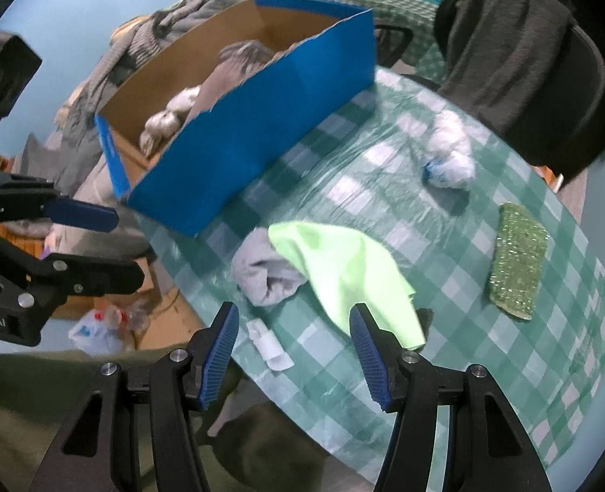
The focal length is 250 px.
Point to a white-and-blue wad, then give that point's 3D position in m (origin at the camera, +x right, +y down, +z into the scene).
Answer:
[450,156], at (0.134, -0.080, 0.183)

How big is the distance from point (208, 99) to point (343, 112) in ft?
0.547

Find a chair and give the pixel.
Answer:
[577, 84]

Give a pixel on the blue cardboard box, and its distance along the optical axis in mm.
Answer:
(242, 140), 199 mm

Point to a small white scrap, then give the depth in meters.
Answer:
(270, 344), 0.196 meters

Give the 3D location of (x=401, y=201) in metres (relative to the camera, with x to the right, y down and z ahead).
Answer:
(0.096, -0.043, 0.221)

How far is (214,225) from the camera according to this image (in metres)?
0.251

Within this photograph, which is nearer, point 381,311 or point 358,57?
point 381,311

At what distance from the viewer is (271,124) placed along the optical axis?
210 millimetres

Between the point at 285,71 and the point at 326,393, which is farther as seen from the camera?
the point at 326,393

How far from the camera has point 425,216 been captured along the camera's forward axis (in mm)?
213

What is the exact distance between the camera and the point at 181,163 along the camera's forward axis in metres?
0.166

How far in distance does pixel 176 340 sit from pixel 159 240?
36.23 inches

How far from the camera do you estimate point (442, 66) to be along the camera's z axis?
3.061 ft

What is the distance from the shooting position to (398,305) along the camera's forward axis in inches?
5.85

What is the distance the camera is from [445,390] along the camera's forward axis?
63mm

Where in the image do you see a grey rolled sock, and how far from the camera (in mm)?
(262,272), 184 mm

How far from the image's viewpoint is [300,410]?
18.7 centimetres

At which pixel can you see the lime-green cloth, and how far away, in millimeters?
[342, 268], 180 millimeters

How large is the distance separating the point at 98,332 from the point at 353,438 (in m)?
1.120

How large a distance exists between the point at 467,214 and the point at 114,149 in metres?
0.372

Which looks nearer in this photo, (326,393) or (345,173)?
(326,393)

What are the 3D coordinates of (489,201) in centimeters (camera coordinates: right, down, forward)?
(19.8, -4.6, 20.2)
